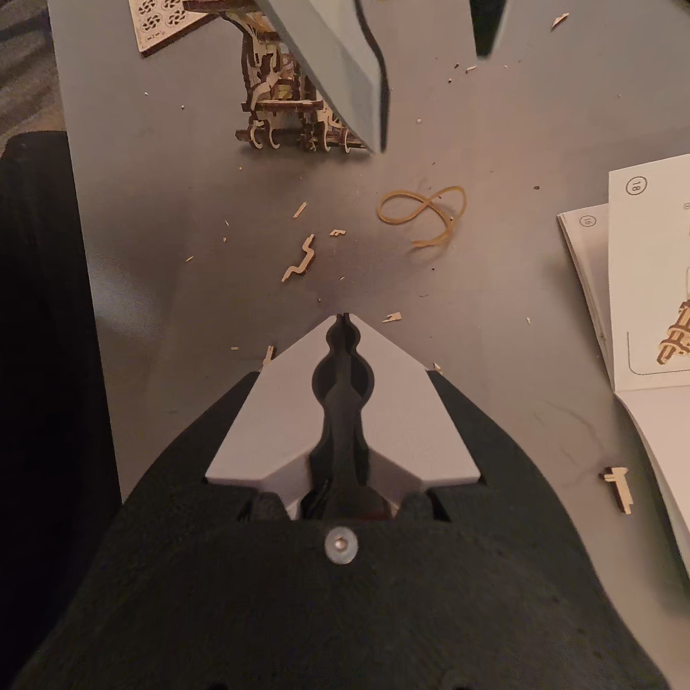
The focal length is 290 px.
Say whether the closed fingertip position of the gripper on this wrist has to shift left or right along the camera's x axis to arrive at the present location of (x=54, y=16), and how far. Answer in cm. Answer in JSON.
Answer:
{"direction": "left", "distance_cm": 29.2}

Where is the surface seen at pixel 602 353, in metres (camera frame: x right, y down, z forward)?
(0.113, 0.004, 0.127)

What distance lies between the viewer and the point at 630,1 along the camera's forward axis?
0.531 ft

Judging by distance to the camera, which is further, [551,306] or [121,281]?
[121,281]

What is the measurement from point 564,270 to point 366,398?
119mm

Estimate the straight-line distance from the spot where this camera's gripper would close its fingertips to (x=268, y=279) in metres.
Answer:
0.055

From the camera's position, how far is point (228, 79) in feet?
0.713

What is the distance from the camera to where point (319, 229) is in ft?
0.565

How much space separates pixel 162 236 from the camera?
0.644ft

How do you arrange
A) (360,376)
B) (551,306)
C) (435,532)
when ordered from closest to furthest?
1. (435,532)
2. (360,376)
3. (551,306)

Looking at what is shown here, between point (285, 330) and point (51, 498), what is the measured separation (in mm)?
167

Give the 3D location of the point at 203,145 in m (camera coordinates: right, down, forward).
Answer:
(-0.101, -0.143, 0.208)

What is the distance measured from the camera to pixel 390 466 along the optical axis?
67 millimetres

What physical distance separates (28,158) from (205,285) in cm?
24.4

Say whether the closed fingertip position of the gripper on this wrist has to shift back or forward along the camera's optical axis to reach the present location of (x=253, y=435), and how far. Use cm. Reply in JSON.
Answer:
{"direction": "back", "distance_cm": 7.9}

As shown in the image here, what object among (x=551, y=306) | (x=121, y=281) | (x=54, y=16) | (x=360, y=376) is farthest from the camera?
(x=54, y=16)

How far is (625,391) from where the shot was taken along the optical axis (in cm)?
12.1

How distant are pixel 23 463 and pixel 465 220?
291 millimetres

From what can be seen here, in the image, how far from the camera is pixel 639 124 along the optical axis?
14.6 cm

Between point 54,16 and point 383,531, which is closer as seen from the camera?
point 383,531

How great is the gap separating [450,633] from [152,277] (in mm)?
223

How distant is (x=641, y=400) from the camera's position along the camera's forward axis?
118 millimetres

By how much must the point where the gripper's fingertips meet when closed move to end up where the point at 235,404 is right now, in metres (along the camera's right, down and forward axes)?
(-0.032, 0.032, -0.070)

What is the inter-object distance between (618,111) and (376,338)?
17.9 centimetres

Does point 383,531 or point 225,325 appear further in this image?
point 225,325

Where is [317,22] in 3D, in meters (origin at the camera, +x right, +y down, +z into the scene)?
(-0.006, -0.076, 0.068)

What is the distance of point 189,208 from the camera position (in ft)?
0.647
